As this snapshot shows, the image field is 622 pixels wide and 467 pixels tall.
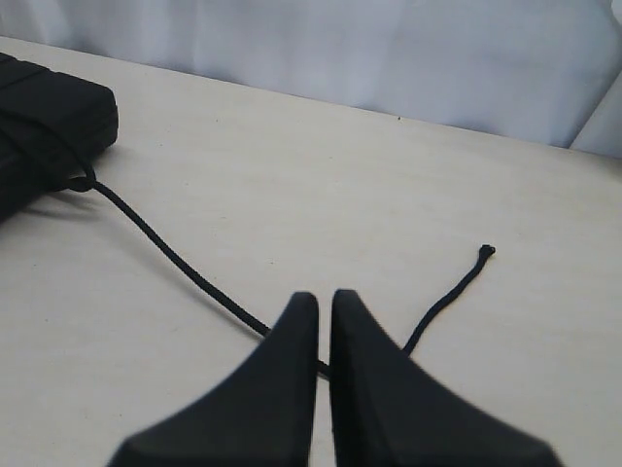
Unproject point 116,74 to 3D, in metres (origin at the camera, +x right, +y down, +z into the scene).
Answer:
(-0.256, -0.184, 0.639)

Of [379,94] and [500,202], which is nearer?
[500,202]

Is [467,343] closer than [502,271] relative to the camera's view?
Yes

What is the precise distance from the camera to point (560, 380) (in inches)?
14.31

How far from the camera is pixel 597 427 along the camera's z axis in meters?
0.337

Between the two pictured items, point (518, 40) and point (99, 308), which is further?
point (518, 40)

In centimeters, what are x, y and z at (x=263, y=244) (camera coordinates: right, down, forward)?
(-4.0, 2.8, 42.1)

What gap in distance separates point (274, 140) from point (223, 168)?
0.099 m

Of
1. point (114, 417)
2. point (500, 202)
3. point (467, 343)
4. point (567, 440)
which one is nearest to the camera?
point (114, 417)

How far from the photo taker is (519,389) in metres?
0.349

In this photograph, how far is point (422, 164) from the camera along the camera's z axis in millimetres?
608

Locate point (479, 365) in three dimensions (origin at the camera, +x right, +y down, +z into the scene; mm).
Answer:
(127, 113, 360)

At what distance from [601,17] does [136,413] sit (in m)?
0.703

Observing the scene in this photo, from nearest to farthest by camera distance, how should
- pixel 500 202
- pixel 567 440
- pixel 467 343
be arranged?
1. pixel 567 440
2. pixel 467 343
3. pixel 500 202

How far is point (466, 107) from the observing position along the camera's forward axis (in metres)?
0.714

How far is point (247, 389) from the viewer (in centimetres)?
7.1

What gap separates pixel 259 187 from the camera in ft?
1.614

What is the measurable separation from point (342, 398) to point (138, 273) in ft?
1.000

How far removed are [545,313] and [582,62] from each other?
42.2cm

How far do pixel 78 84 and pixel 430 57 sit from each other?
1.484 ft

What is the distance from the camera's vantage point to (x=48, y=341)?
1.002 ft

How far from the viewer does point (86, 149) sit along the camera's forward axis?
426 mm

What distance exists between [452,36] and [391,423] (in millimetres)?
674
